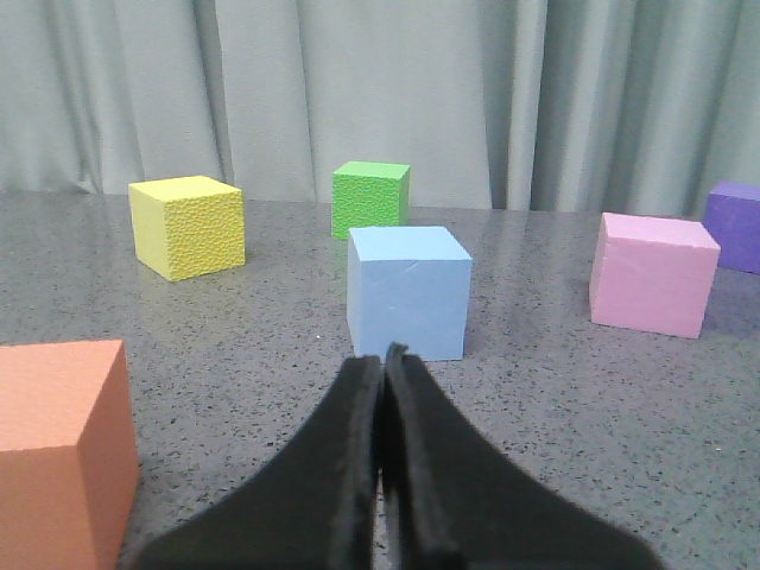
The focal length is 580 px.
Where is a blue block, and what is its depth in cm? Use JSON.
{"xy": [407, 296], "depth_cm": 30.9}
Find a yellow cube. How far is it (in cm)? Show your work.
Pixel: (188, 225)
Endpoints: (134, 234), (243, 221)
Apparent size = sqrt((243 - 134)^2 + (234 - 221)^2) = 110 px
True size ≈ 8.3 cm
Distance from the camera = focal length * true size / apparent size = 580 * 8.3 / 110 = 43.8 cm
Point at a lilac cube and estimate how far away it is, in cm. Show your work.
Pixel: (732, 214)
Endpoints: (731, 183), (731, 267)
Apparent size = 267 - 183 = 84 px
True size ≈ 7.3 cm
Distance from the camera = focal length * true size / apparent size = 580 * 7.3 / 84 = 50.4 cm
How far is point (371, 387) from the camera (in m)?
0.10
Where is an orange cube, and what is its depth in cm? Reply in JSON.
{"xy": [67, 430], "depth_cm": 16.1}
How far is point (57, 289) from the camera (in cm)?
40.0
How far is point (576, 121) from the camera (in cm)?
63.2
